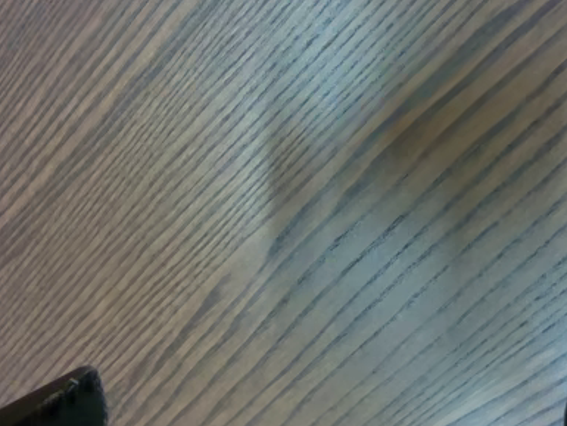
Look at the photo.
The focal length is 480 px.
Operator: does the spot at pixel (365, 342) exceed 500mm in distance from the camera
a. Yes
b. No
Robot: b
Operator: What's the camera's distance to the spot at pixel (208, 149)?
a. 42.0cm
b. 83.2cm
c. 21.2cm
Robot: c
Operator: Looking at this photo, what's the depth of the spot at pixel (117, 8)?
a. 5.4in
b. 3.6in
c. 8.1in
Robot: c
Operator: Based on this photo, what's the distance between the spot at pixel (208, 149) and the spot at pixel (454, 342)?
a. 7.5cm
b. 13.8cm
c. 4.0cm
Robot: b
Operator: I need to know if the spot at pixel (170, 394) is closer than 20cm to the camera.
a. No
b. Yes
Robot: a
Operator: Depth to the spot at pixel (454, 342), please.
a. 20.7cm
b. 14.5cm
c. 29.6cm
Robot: a
